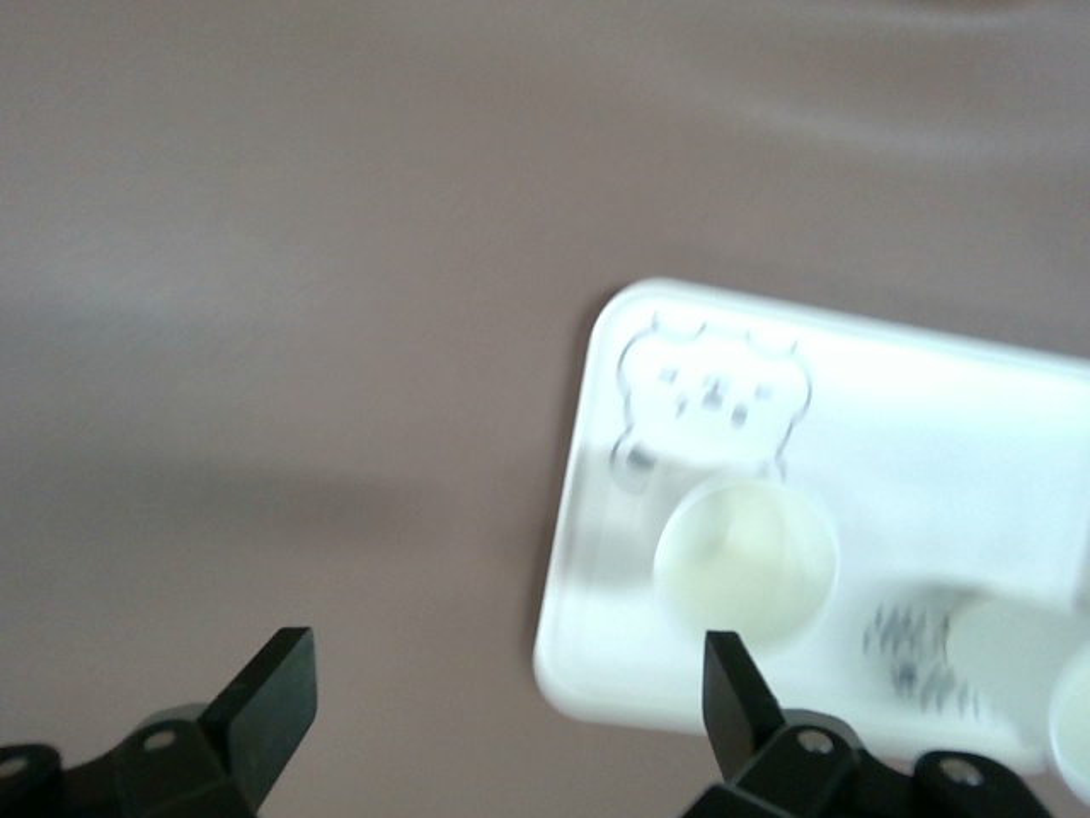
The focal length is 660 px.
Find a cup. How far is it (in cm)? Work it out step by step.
Position in the image: (746, 546)
Edge pixels: (662, 534), (832, 585)
Size in the image = √((832 - 662)² + (585 - 534)²) = 177 px
Physical size ≈ 9.6 cm
Distance from the camera = focal length · physical size / size in the image = 660 · 9.6 / 177 = 35.8 cm
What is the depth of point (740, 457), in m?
0.340
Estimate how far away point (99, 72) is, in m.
0.304
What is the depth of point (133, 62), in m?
0.305
